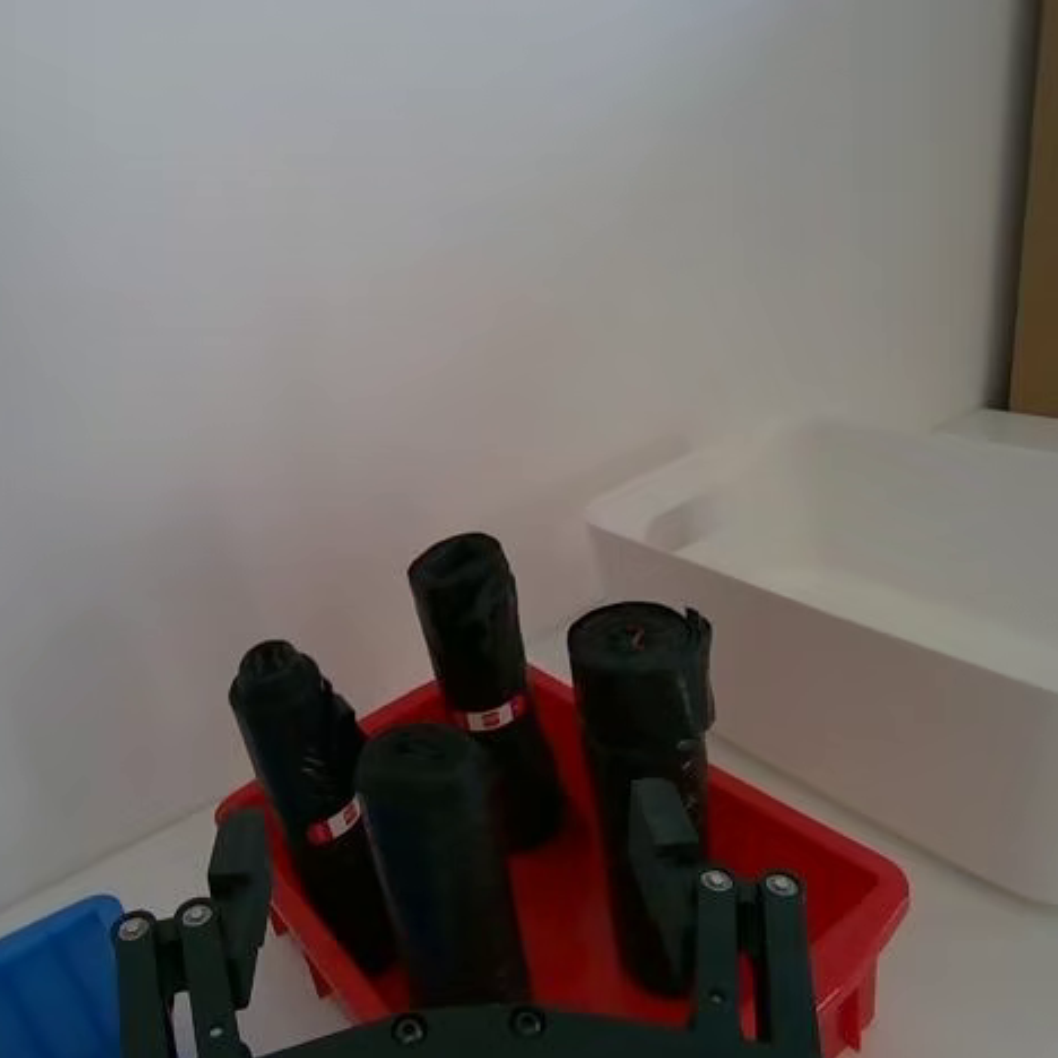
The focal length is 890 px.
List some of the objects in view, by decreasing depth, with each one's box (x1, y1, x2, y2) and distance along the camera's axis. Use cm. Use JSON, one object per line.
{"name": "black plastic bag roll", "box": [409, 534, 563, 850], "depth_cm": 37.6}
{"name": "black plastic bag roll", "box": [228, 642, 393, 972], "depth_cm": 34.1}
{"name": "black plastic bag roll", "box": [567, 601, 714, 995], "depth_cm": 29.5}
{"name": "black plastic bag roll", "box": [357, 723, 529, 1008], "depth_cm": 26.2}

